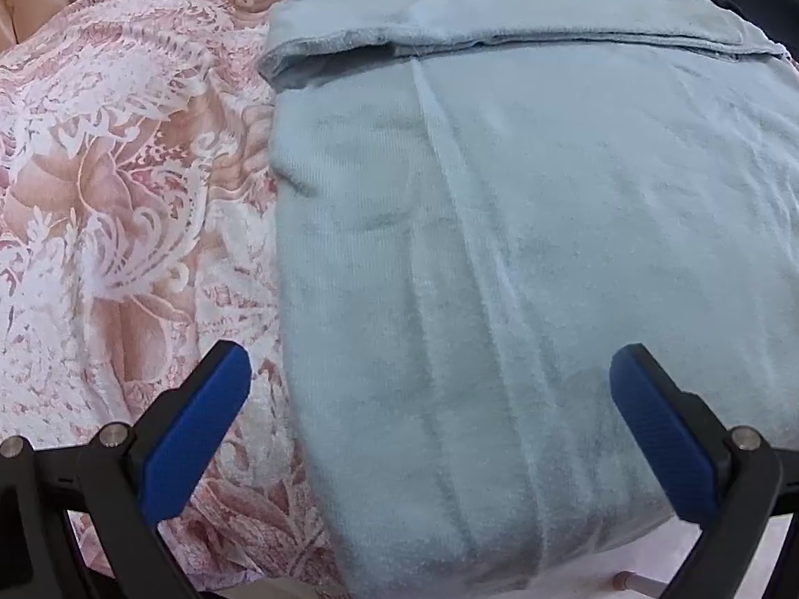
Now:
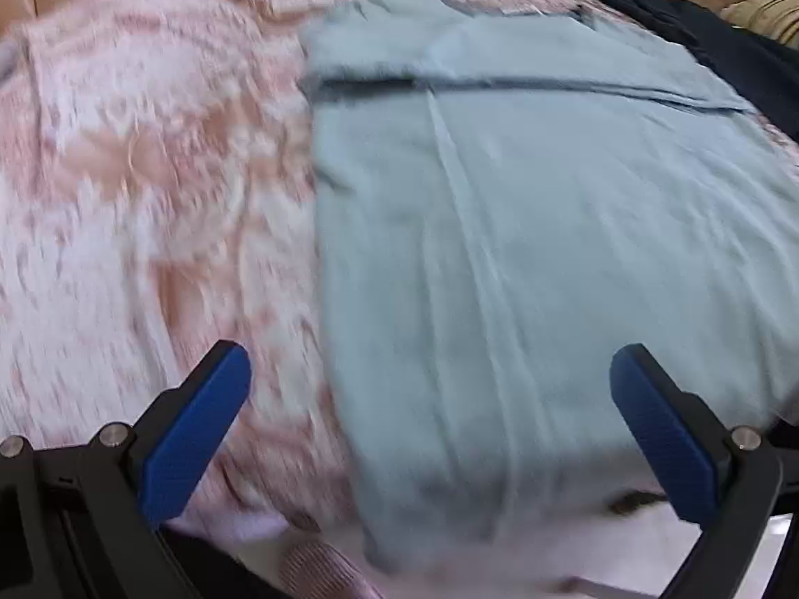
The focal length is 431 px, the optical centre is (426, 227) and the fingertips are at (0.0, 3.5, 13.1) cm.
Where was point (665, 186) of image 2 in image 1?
[713, 148]
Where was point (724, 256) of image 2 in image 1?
[789, 231]
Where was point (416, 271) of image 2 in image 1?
[403, 290]
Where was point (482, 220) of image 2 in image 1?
[488, 214]
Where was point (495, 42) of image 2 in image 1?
out of view
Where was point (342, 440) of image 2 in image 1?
[322, 507]
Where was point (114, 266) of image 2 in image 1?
[64, 308]
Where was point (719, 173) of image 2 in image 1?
[770, 129]
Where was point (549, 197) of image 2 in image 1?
[573, 174]
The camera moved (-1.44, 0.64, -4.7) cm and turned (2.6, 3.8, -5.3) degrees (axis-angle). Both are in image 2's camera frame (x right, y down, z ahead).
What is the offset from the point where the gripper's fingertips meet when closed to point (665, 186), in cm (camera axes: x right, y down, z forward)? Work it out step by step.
Match in image 1: (713, 148)
Lens distortion: too large to triangulate
Estimated depth ≈ 23.4 cm
Right of the camera ≈ 14.6 cm
Down from the camera ≈ -2.5 cm
From the fingertips = (right, down, depth) − fingertips = (14.6, -2.5, 23.4) − (0.0, 3.5, 13.1) = (14.6, -6.0, 10.3) cm
Is that point where the fingertips would close? no
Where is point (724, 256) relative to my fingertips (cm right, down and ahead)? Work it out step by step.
Match in image 1: (789, 231)
Lens distortion: too large to triangulate
Estimated depth ≈ 20.5 cm
Right of the camera ≈ 17.2 cm
Down from the camera ≈ 1.7 cm
From the fingertips = (right, down, depth) − fingertips = (17.2, 1.7, 20.5) − (0.0, 3.5, 13.1) = (17.2, -1.8, 7.4) cm
Is that point where the fingertips would close? no
